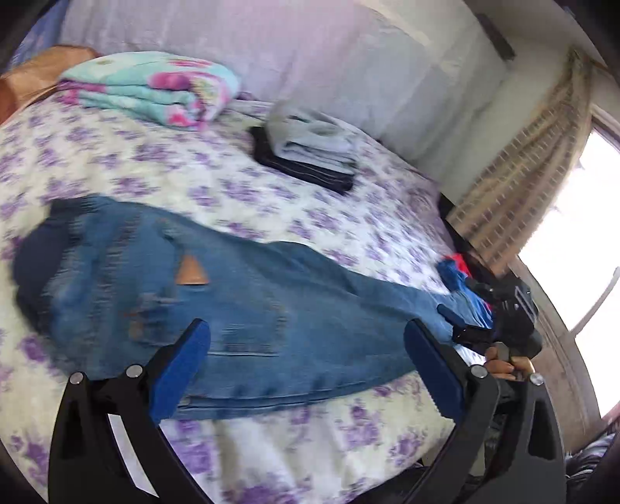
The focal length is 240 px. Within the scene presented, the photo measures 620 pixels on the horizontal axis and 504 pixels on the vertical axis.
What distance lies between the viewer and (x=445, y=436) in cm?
19.8

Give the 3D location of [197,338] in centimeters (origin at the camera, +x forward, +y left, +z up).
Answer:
(9.1, 4.7, -3.6)

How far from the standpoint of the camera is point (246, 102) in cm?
68.7

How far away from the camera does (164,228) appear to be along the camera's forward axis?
149mm

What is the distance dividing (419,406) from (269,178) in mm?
453

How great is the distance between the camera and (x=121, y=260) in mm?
112

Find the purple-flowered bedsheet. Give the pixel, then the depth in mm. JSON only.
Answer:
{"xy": [155, 171], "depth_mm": 252}

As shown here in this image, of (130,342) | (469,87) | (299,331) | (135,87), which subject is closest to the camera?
(130,342)

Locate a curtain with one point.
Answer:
(515, 186)

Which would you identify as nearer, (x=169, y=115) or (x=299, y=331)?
(x=299, y=331)

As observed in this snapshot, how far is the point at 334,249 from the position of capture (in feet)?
1.263

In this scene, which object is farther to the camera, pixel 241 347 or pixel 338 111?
pixel 338 111

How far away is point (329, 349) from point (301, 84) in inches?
34.28

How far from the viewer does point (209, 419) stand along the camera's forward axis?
12.1cm

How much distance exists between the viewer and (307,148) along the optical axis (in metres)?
0.497

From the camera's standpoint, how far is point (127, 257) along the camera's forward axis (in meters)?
0.115

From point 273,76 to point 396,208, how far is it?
67.8 cm

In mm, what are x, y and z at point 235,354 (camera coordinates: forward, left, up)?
(142, 46, -65)

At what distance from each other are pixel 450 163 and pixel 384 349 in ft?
3.918
